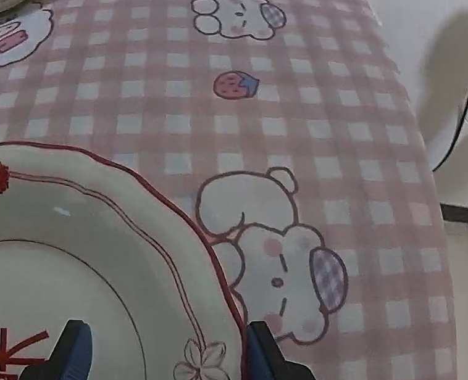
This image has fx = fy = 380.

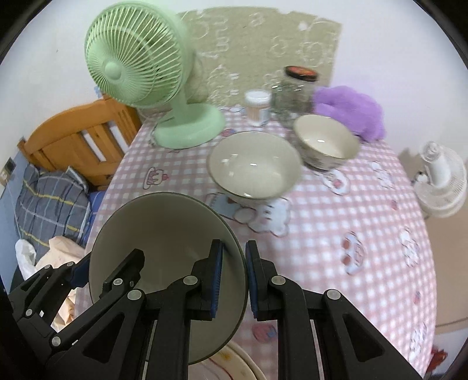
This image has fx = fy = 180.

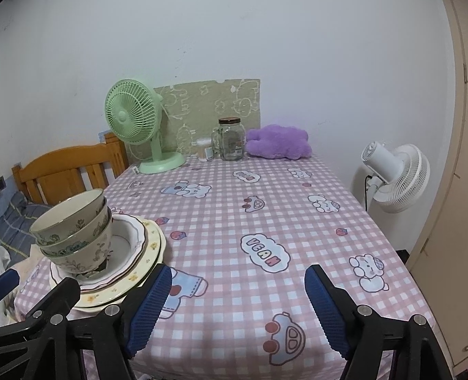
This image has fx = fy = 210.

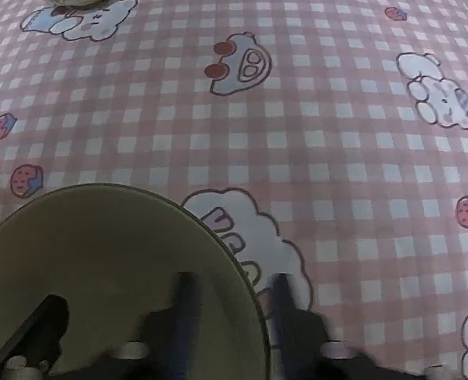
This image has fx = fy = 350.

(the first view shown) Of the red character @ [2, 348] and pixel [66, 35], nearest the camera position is the red character @ [2, 348].
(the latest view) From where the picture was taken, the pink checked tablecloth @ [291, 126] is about 22 centimeters away.
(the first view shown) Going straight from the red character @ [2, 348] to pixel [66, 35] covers 19 centimeters.
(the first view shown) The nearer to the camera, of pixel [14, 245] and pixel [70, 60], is pixel [14, 245].
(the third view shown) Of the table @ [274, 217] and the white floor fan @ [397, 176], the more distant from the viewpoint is the white floor fan.
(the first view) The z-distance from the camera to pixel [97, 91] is 19 centimeters.
